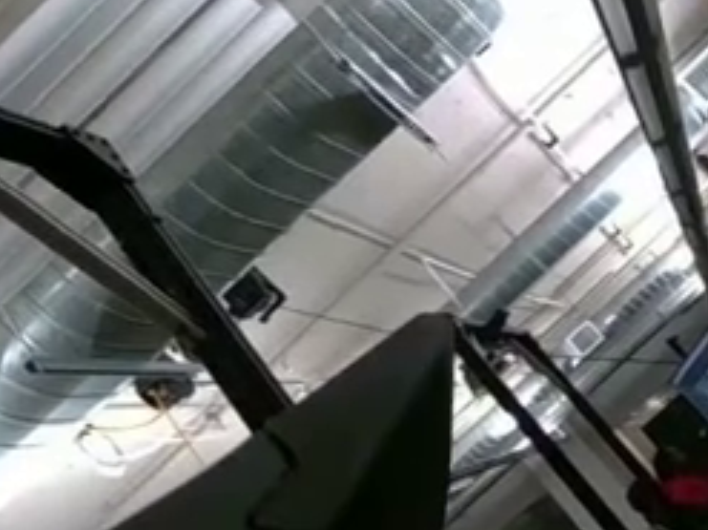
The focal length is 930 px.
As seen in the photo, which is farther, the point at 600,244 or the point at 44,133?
the point at 600,244

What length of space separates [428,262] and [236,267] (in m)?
1.793

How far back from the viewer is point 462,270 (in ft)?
16.724

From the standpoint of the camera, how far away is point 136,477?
4255 millimetres

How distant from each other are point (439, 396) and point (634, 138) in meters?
4.981

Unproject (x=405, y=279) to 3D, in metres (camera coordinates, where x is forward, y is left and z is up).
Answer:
(4.827, -0.280, -0.069)

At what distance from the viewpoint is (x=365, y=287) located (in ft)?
15.169

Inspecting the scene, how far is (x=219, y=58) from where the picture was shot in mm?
2353

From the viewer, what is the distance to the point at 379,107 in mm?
2976

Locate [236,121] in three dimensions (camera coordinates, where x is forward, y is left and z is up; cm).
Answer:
(281.4, 33.3, 42.5)

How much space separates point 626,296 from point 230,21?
3.450 meters

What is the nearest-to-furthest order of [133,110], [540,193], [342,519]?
[342,519], [133,110], [540,193]

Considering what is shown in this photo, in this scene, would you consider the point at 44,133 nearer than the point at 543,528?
Yes

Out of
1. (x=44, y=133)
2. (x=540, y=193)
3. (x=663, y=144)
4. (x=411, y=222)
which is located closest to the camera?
(x=44, y=133)

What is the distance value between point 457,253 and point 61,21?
10.353 ft

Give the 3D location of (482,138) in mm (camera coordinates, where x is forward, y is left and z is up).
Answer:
(4237, -600, 582)

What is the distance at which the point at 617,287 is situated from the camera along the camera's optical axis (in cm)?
511.2

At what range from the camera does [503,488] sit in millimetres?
4555

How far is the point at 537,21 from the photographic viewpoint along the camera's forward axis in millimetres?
3556

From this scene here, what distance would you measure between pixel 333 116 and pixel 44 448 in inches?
59.88

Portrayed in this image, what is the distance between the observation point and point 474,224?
477.9 cm

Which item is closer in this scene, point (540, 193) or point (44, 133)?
point (44, 133)

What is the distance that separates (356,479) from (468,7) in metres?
2.872
